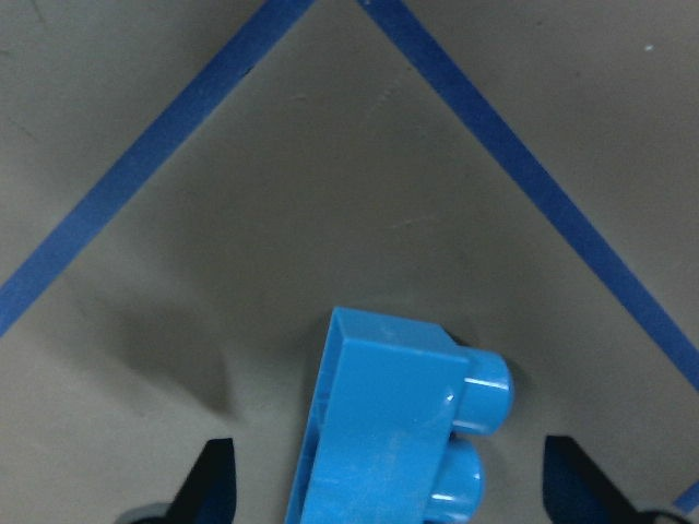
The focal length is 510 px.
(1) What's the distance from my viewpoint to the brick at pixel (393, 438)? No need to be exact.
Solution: around 0.14 metres
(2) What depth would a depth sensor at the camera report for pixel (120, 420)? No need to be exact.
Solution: around 0.16 metres
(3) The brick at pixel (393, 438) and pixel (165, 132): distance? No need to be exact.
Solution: around 0.11 metres
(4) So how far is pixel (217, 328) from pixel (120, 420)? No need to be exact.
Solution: around 0.04 metres
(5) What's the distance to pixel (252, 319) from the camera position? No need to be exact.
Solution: around 0.16 metres
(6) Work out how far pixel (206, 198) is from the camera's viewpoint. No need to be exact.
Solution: around 0.15 metres
